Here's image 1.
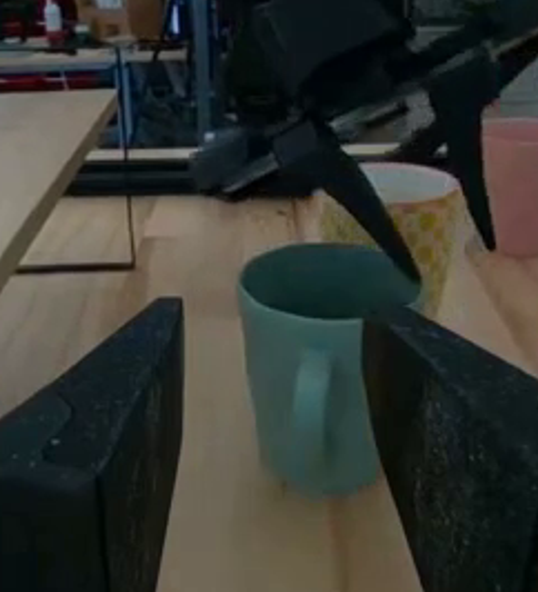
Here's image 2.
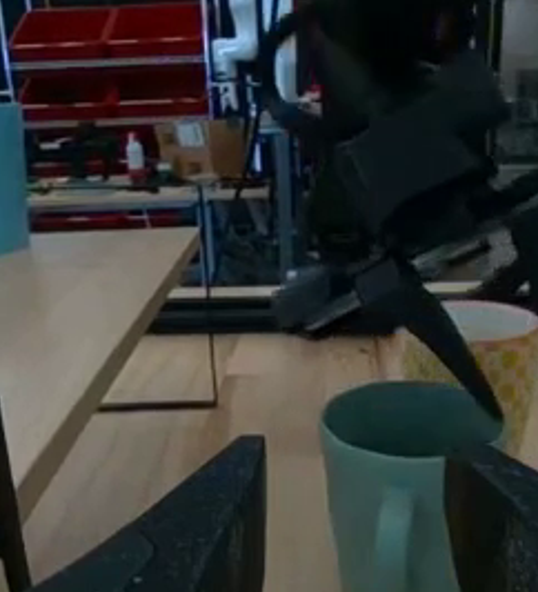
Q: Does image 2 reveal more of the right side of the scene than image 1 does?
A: No
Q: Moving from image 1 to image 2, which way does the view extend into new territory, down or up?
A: Up
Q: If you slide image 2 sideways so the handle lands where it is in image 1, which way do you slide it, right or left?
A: Left
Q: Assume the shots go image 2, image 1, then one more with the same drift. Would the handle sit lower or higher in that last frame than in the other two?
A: Higher
